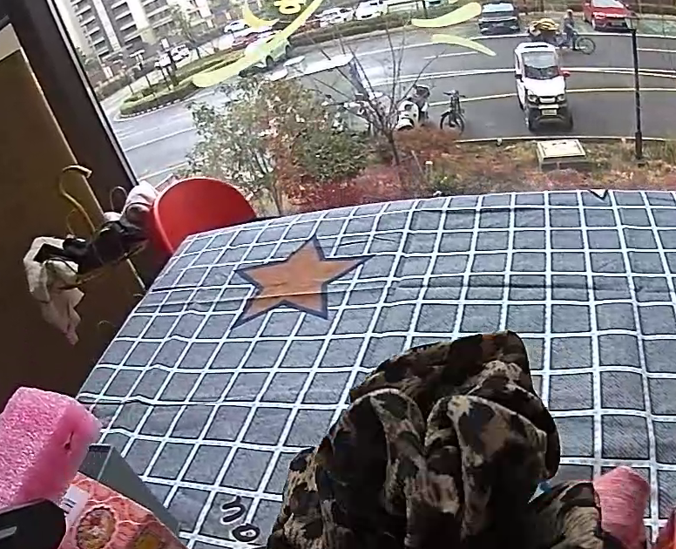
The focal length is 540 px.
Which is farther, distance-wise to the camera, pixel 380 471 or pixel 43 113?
pixel 43 113

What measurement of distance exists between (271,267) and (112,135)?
3.096ft

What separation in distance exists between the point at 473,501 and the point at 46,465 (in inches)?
6.09

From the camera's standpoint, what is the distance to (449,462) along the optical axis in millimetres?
77

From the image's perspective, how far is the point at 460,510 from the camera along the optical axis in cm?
7.2

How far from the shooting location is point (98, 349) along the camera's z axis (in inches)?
55.96

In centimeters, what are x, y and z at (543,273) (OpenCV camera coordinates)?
(19.1, -0.7, 48.3)

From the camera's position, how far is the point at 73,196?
1.129 m

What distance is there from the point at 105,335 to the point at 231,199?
59.3cm

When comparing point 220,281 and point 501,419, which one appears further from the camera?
point 220,281

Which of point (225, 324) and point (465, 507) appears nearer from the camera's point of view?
point (465, 507)

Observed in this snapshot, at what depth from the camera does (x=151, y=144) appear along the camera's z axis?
1.306m

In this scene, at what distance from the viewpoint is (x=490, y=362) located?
9.8 centimetres

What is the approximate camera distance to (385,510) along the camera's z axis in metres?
0.078

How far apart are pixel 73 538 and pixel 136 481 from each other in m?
0.138

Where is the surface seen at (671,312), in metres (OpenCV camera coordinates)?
(0.283, 0.018, 0.398)

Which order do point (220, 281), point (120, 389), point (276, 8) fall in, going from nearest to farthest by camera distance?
point (120, 389) < point (220, 281) < point (276, 8)

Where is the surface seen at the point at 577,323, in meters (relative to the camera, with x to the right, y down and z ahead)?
(0.199, 0.034, 0.419)

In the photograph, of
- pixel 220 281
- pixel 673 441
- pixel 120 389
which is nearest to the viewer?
pixel 673 441

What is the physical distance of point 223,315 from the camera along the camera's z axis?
1.878 feet

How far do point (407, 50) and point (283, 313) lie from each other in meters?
0.706

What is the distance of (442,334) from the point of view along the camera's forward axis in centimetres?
45.2

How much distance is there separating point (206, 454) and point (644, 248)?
1.489 ft
